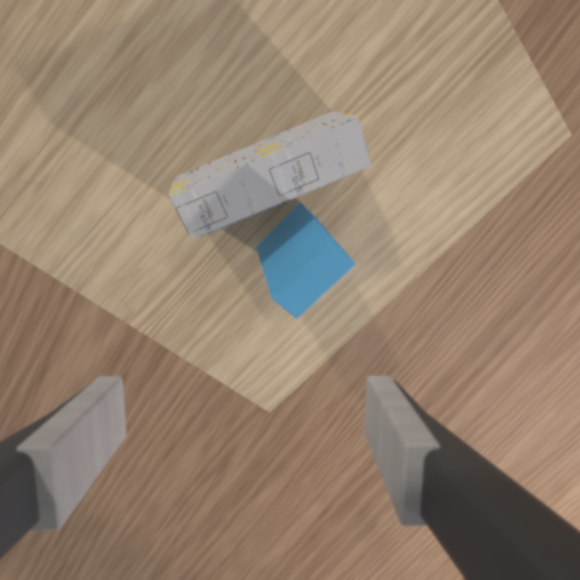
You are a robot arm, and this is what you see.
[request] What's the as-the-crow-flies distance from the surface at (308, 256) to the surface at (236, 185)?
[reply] 5.3 centimetres
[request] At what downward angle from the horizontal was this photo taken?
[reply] 62°
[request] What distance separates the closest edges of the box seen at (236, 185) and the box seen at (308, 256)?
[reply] 1.9 centimetres
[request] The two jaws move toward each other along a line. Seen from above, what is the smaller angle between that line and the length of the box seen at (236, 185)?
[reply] 21°
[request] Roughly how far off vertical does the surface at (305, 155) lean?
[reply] 90°
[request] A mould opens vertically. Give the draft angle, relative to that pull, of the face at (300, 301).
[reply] 90°
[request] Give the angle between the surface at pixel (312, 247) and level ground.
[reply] 90°
